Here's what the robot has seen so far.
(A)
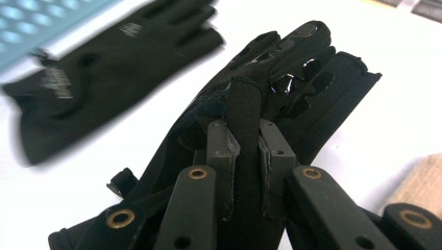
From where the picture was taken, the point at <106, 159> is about 0.165 metres away.
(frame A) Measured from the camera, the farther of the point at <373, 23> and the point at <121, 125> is the point at <373, 23>.
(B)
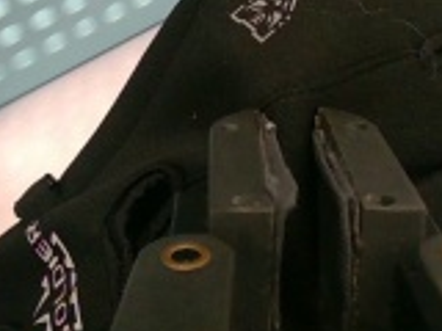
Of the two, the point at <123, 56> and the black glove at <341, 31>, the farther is the point at <123, 56>.
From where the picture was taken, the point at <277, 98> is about 0.102 metres away.
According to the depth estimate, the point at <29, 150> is 0.261 metres from the camera.
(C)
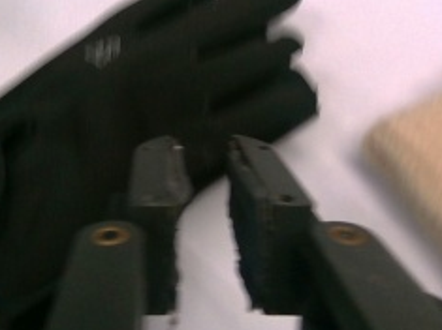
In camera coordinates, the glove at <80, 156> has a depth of 0.170 metres.
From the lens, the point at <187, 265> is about 0.154 metres away.
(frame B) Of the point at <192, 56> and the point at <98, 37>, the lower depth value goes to the point at <192, 56>.
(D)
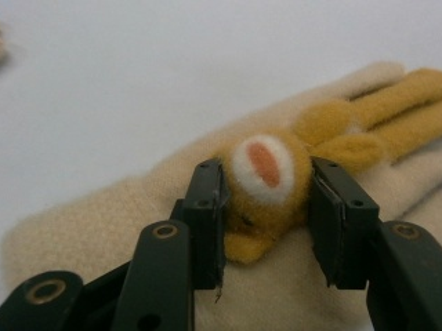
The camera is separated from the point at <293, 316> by 0.088 metres.
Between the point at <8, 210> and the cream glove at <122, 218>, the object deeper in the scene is the point at <8, 210>.
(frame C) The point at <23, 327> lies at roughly 0.057 metres from the camera.
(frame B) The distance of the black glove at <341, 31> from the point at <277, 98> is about 0.017 metres.
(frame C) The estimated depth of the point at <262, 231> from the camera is 0.075 metres.
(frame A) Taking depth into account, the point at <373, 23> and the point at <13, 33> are 0.331 metres apart.
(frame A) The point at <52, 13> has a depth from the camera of 0.214 metres.
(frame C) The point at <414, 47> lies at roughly 0.217 metres from the camera.
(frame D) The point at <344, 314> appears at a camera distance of 0.086 metres.
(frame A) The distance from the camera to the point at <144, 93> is 0.187 metres.
